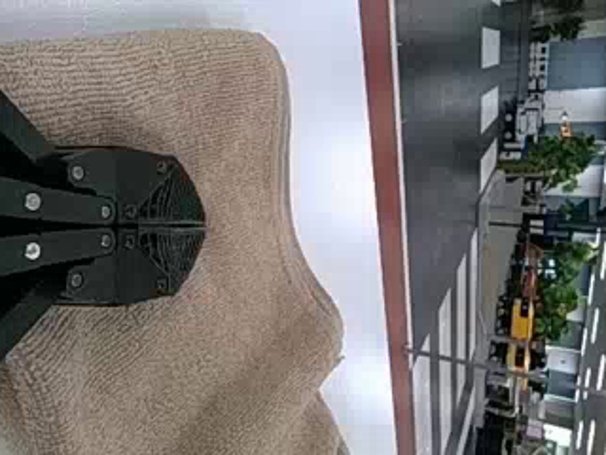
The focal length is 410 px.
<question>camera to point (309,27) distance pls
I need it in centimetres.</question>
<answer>29.4</answer>
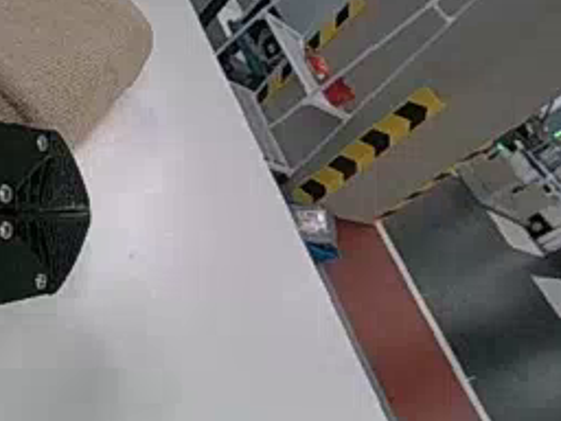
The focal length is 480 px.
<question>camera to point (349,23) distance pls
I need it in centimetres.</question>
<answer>226.9</answer>
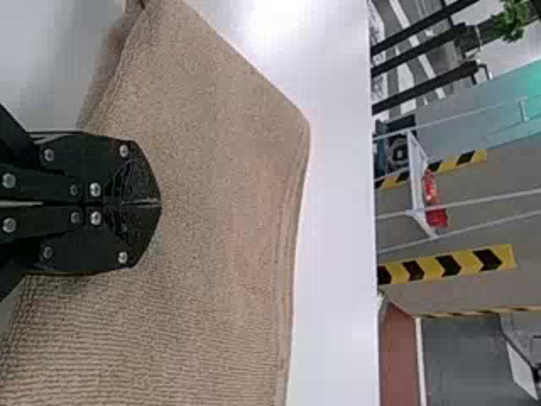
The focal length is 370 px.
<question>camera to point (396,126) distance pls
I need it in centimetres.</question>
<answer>262.0</answer>
